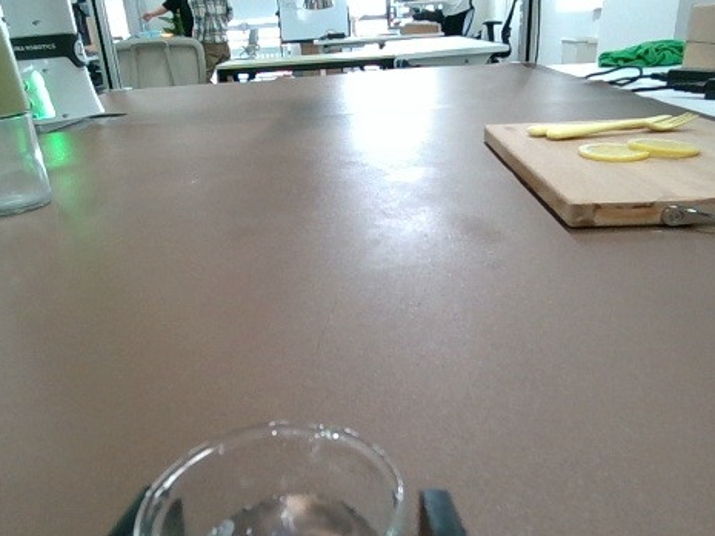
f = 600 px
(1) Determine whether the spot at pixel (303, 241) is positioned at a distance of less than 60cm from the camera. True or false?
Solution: true
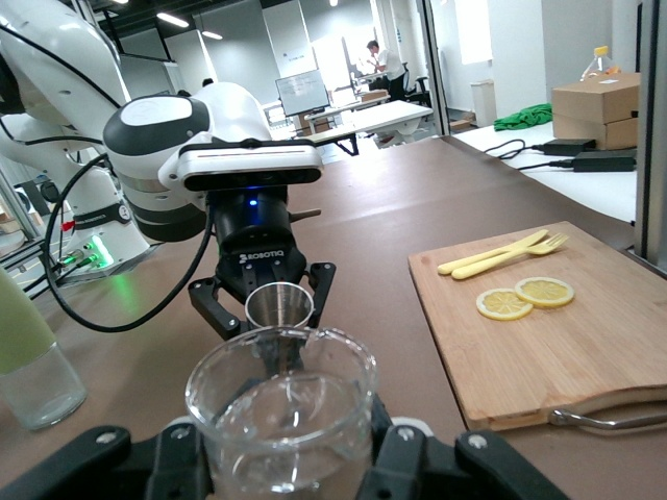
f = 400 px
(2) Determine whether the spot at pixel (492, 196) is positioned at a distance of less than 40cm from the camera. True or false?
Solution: false
